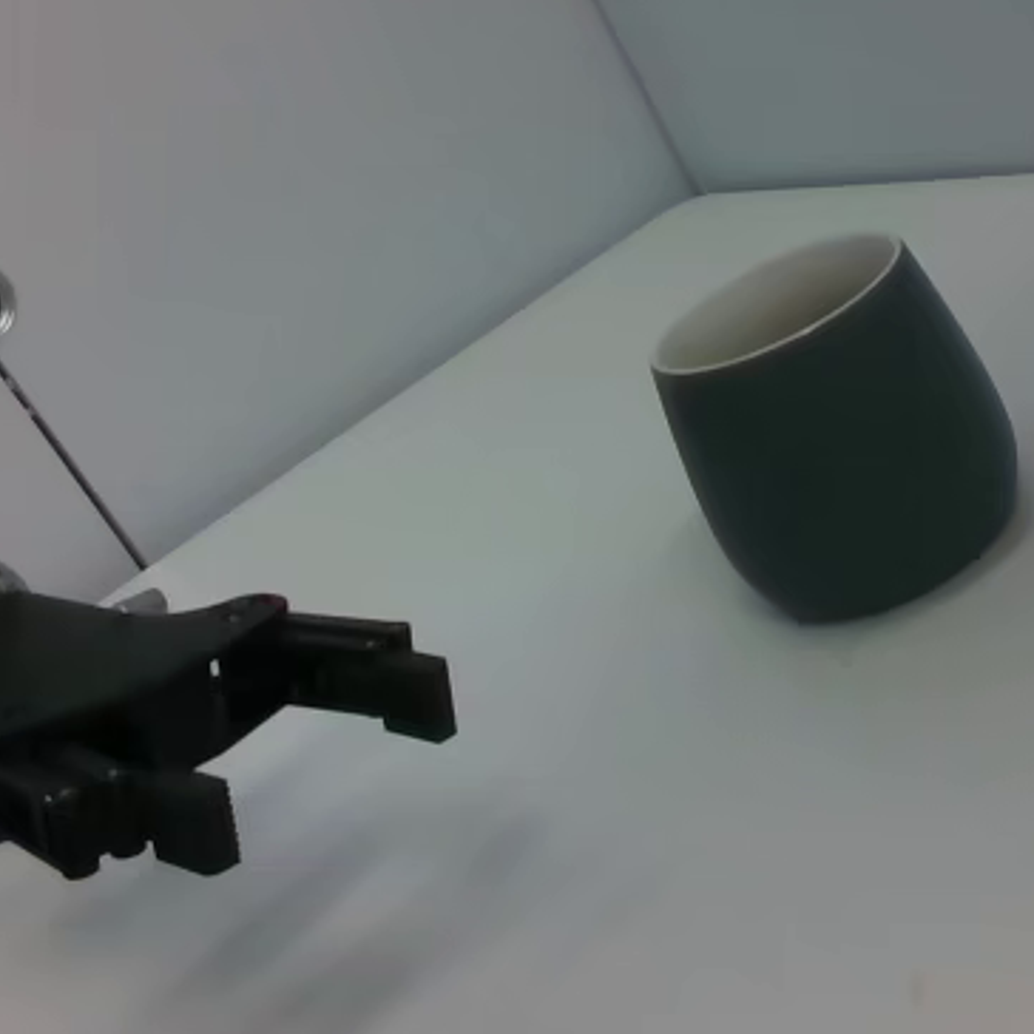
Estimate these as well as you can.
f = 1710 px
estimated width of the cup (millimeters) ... 89
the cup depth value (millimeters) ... 461
